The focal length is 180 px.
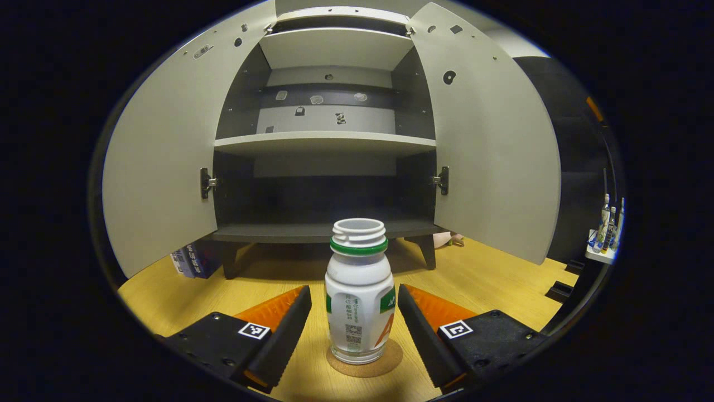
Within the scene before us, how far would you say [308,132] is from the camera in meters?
0.284

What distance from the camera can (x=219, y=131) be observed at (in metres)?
0.249

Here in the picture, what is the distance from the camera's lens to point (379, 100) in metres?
0.549

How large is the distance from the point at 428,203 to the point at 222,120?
49.4 cm

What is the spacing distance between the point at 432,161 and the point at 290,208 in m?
0.402

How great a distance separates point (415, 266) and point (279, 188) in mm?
468

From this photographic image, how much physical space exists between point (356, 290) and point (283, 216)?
1.136 feet

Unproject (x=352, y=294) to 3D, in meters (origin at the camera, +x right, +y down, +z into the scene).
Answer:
(-0.003, 0.066, 0.102)

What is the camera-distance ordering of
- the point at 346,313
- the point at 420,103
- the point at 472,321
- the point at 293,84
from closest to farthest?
the point at 472,321 → the point at 346,313 → the point at 420,103 → the point at 293,84

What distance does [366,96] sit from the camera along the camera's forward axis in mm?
538

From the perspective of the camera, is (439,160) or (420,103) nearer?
(439,160)

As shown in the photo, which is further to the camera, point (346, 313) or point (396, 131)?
point (396, 131)

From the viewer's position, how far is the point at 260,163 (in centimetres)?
49.6

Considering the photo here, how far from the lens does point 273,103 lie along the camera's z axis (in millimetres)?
483

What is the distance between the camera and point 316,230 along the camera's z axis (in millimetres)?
320

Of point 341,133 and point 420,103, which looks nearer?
point 341,133

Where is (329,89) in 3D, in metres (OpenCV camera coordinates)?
(-0.098, -0.470, 0.510)

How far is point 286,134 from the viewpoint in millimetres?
280

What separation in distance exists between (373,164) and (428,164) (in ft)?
0.718

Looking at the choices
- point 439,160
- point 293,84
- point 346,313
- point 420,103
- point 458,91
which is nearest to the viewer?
point 346,313

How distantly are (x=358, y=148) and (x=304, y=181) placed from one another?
0.236 metres

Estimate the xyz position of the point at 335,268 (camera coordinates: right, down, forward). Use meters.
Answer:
(-0.014, 0.048, 0.110)

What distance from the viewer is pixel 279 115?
49.7 cm
